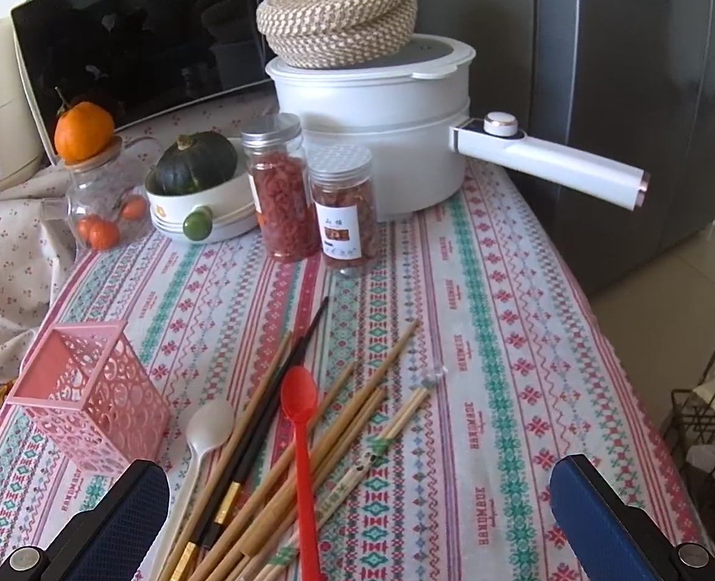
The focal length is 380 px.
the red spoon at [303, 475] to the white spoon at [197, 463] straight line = 0.08 meters.
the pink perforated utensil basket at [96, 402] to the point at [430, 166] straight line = 0.39 meters.
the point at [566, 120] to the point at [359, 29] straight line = 0.30 meters.
